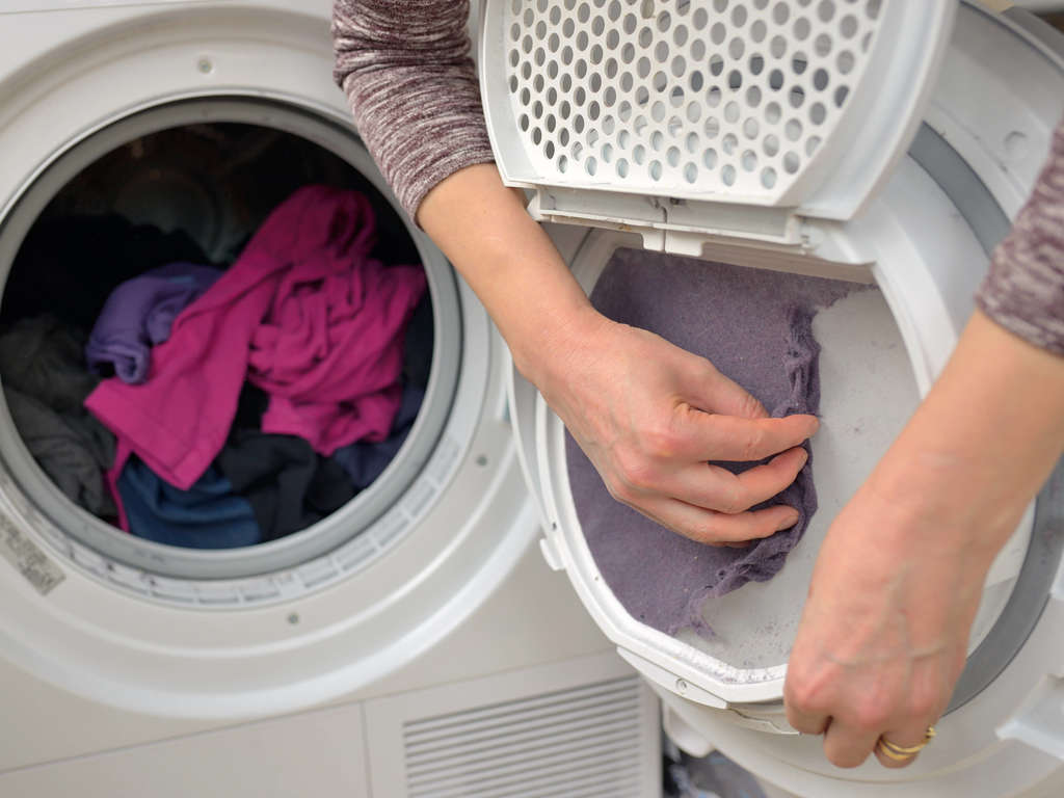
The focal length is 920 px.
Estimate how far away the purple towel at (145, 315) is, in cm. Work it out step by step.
Edge pixels: (187, 263), (103, 375)
True size ≈ 15.9 cm
Size in the image = √((187 − 103)² + (375 − 263)²) = 140 px
Depth = focal length × true size ÷ size in the image = 920 × 15.9 ÷ 140 = 104.5 cm
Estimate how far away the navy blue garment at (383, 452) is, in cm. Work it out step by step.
Edge pixels: (342, 467), (424, 390)
True size ≈ 13.2 cm
Size in the image = √((424 − 342)² + (467 − 390)²) = 112 px
Depth = focal length × true size ÷ size in the image = 920 × 13.2 ÷ 112 = 108.4 cm
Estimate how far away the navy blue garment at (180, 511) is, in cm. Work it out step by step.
Edge pixels: (119, 500), (255, 513)
True size ≈ 15.4 cm
Size in the image = √((255 − 119)² + (513 − 500)²) = 137 px
Depth = focal length × true size ÷ size in the image = 920 × 15.4 ÷ 137 = 103.4 cm
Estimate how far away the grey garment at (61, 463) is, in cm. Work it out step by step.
Edge pixels: (5, 396), (115, 506)
True size ≈ 16.2 cm
Size in the image = √((115 − 5)² + (506 − 396)²) = 156 px
Depth = focal length × true size ÷ size in the image = 920 × 16.2 ÷ 156 = 95.5 cm
